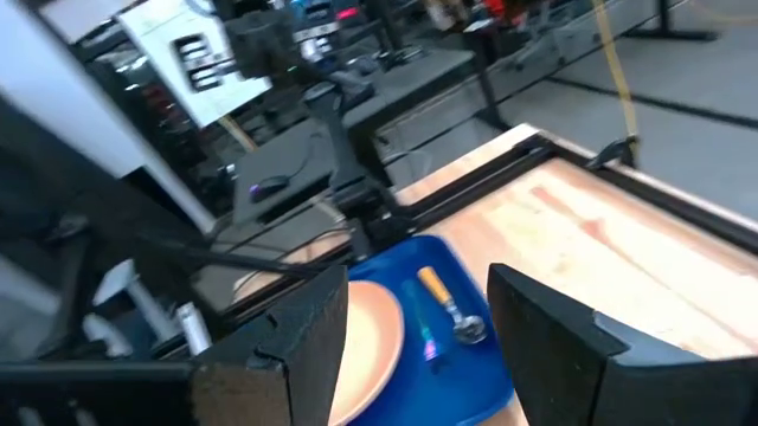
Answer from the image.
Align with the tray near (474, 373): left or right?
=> Right.
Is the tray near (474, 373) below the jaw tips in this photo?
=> Yes.
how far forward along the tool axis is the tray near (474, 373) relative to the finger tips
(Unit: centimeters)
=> 27.1 centimeters.
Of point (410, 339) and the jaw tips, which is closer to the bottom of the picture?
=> Point (410, 339).
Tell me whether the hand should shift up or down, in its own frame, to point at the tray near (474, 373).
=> Down.
